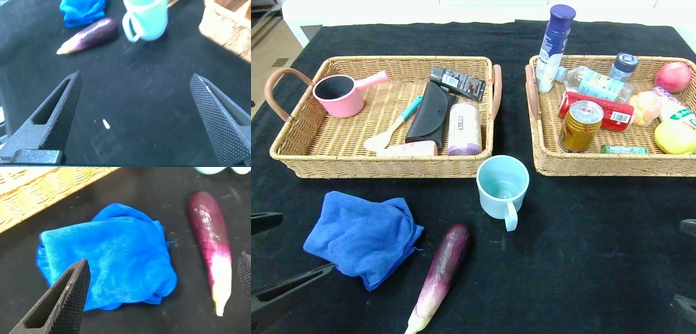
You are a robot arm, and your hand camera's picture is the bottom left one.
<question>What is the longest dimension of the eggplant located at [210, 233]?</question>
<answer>around 151 millimeters</answer>
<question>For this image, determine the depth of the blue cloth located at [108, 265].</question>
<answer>around 232 millimeters</answer>
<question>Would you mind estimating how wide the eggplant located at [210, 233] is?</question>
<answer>around 35 millimeters</answer>
